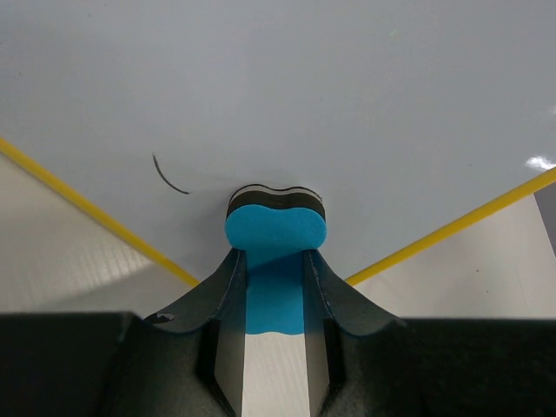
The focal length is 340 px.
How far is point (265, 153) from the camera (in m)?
0.14
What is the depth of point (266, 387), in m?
0.19
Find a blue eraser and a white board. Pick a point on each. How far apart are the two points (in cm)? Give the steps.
Blue eraser: at (273, 223), depth ≈ 12.6 cm
White board: at (408, 110), depth ≈ 12.7 cm
Difference in the image plane ≈ 6.6 cm
Depth difference = 12.7 - 12.6 = 0.1 cm
Distance = sqrt(difference in the image plane^2 + depth difference^2) = sqrt(6.6^2 + 0.1^2) = 6.6 cm
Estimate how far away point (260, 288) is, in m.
0.14
